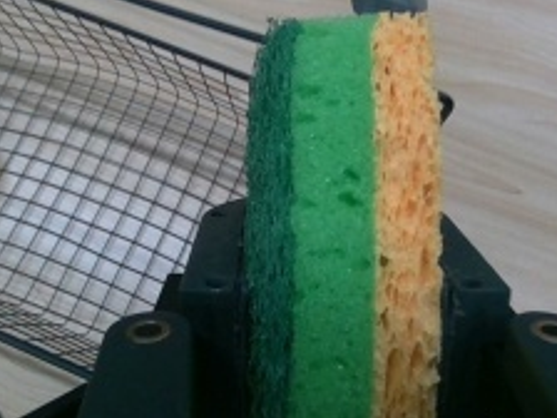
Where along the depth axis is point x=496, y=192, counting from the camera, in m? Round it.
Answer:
0.31
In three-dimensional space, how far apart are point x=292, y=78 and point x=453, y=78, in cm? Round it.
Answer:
29
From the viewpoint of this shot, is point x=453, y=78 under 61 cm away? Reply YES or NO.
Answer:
YES
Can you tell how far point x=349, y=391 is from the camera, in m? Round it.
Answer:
0.07
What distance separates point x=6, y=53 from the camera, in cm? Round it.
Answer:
33
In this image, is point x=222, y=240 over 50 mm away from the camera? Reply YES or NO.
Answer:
YES
